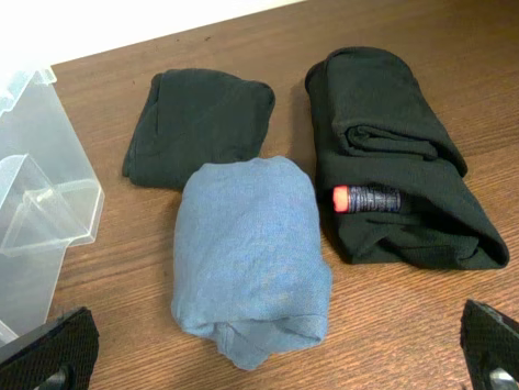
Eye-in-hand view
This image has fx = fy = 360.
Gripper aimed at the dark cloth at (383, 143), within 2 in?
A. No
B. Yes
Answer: A
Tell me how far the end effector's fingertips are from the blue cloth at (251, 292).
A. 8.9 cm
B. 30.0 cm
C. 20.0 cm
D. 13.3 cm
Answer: A
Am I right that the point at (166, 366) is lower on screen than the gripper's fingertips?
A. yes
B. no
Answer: A
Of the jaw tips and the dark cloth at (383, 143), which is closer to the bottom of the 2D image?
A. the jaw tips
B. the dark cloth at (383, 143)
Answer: A
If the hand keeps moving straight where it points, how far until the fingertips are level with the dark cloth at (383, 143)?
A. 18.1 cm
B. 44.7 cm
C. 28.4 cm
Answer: A
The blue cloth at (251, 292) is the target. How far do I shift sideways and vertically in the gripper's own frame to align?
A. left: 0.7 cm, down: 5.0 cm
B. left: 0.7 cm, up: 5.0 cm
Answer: A
